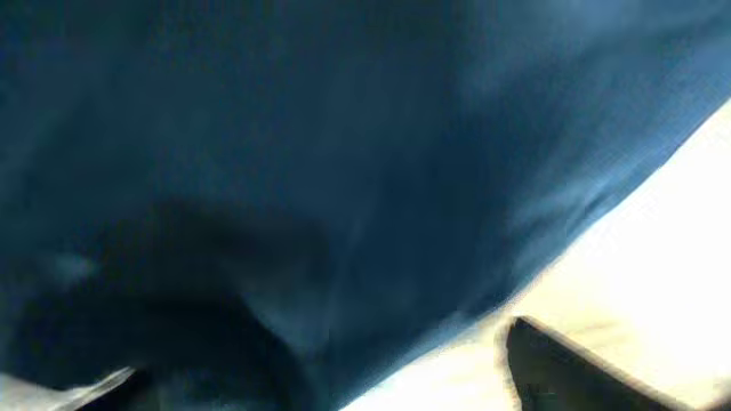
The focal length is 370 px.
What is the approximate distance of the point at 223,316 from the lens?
9.9cm

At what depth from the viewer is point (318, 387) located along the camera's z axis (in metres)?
0.116

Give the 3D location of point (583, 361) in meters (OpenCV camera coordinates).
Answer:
(0.042, 0.030, 0.072)

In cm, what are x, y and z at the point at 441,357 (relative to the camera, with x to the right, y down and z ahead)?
(2.6, 5.3, 13.0)

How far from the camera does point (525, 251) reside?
0.126 meters

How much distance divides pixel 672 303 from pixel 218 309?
19.7 cm

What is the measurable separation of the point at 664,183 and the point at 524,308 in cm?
6.8

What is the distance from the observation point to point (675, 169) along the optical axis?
133 mm

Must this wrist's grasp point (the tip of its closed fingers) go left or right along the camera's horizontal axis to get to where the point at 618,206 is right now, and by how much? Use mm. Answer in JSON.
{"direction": "right", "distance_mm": 90}

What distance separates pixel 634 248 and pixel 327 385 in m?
0.127

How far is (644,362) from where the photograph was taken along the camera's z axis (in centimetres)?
18.8

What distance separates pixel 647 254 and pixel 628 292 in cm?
1.9

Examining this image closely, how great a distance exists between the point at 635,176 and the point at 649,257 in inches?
1.75

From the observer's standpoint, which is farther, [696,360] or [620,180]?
[696,360]

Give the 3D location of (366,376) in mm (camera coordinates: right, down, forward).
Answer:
(-1, 55, 120)

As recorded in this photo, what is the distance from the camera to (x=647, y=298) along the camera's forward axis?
162 millimetres

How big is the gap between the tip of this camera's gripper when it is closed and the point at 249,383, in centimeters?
3.8

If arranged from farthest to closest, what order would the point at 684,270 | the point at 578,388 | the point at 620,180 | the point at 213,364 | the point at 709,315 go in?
1. the point at 709,315
2. the point at 684,270
3. the point at 620,180
4. the point at 213,364
5. the point at 578,388

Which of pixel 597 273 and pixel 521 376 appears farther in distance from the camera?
pixel 597 273

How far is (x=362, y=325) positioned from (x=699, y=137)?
0.135 m

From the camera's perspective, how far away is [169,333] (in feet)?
0.308

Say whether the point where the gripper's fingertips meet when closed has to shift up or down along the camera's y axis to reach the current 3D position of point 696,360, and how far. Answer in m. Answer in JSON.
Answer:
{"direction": "down", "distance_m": 0.054}

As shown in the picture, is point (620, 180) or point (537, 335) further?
point (620, 180)

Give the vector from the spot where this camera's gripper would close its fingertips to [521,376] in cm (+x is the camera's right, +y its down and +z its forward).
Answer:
(3.8, 0.7, -0.7)

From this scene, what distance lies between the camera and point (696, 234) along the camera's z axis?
0.507 feet

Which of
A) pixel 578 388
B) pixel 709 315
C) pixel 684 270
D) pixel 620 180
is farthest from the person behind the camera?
pixel 709 315

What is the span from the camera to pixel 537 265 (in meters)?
0.129
